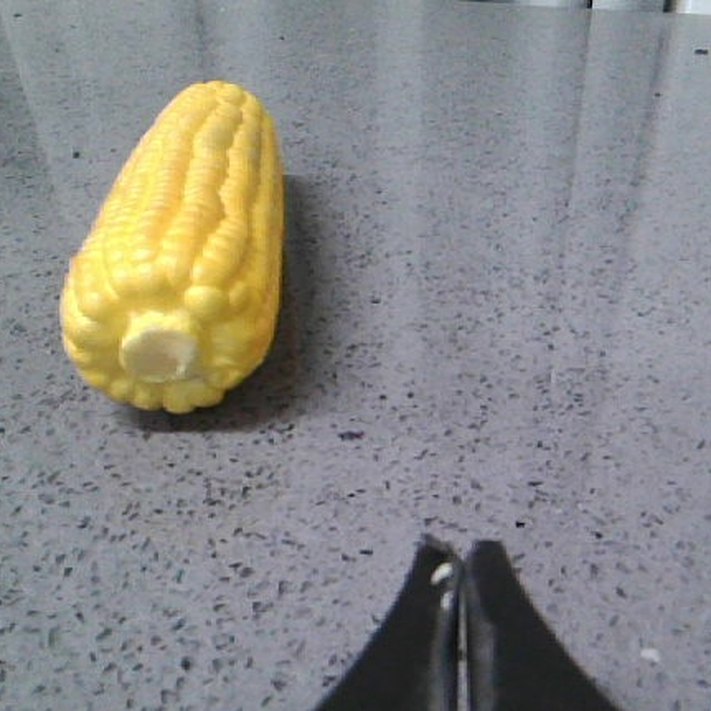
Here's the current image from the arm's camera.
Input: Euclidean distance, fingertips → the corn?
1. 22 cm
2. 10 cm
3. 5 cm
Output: 2.
